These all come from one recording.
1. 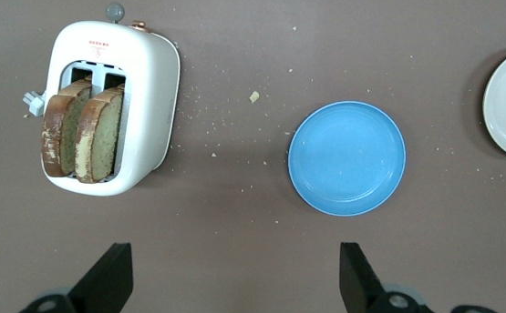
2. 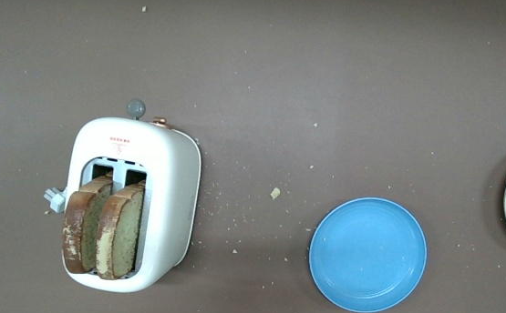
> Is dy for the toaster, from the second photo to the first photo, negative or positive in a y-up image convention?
Positive.
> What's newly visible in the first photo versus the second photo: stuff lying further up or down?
Down.
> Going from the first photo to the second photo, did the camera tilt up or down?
Up.
